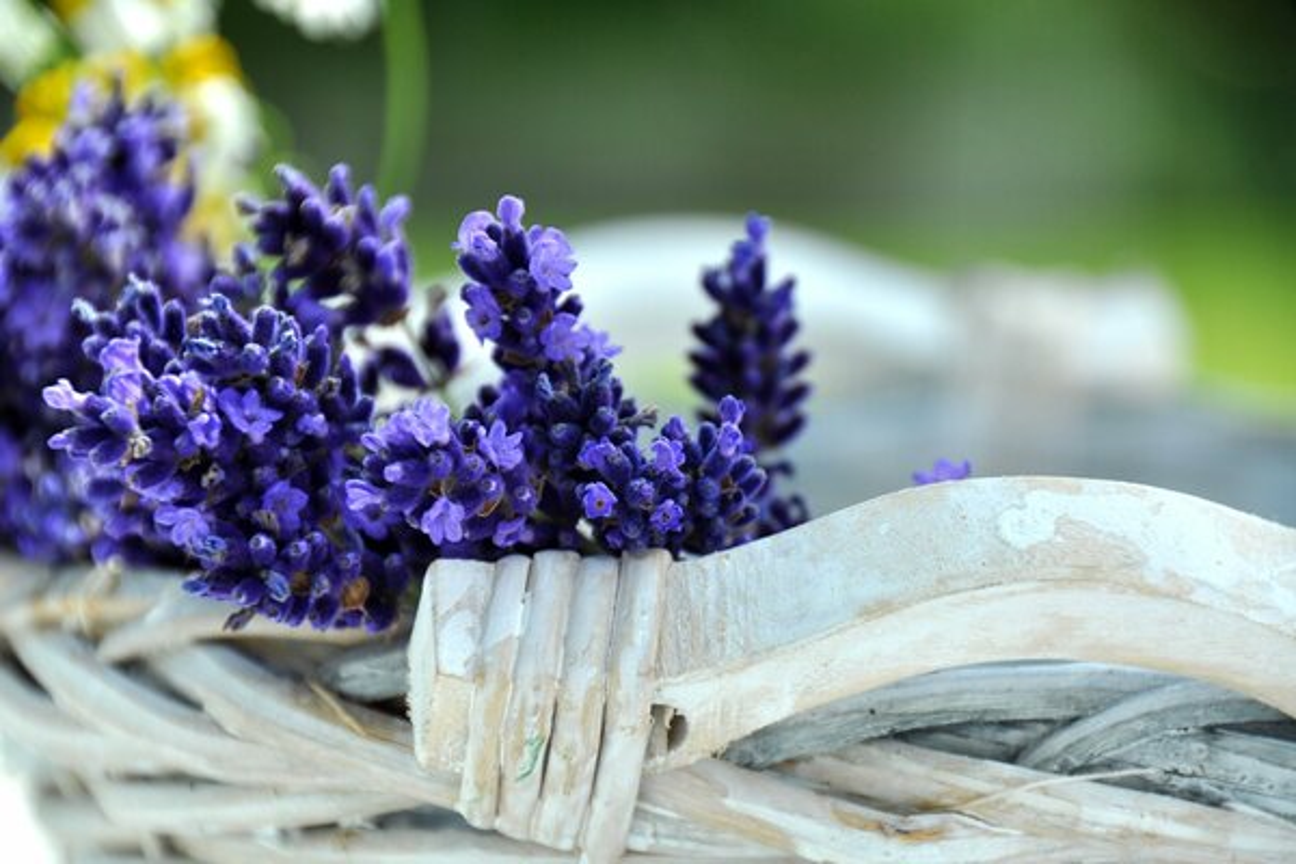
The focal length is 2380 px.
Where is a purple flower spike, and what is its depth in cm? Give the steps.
Pixel: (234, 461)
Edges: (96, 314), (385, 625)
Size in the image = sqrt((385 - 96)**2 + (625 - 314)**2) = 425 px
Actual size ~ 6.3 cm
Depth = focal length * actual size / size in the image = 2380 * 6.3 / 425 = 35.3 cm
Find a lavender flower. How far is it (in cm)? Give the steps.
Pixel: (551, 430)
Edges: (456, 249), (724, 547)
Size in the image = sqrt((724 - 456)**2 + (547 - 249)**2) = 401 px
Actual size ~ 6.0 cm
Depth = focal length * actual size / size in the image = 2380 * 6.0 / 401 = 35.6 cm
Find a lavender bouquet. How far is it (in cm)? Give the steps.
Pixel: (299, 385)
Edges: (7, 340), (785, 463)
Size in the image = sqrt((785 - 7)**2 + (463 - 340)**2) = 788 px
Actual size ~ 12.0 cm
Depth = focal length * actual size / size in the image = 2380 * 12.0 / 788 = 36.2 cm
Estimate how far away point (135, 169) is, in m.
0.46
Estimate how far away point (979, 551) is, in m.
0.33
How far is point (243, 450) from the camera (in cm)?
35.4
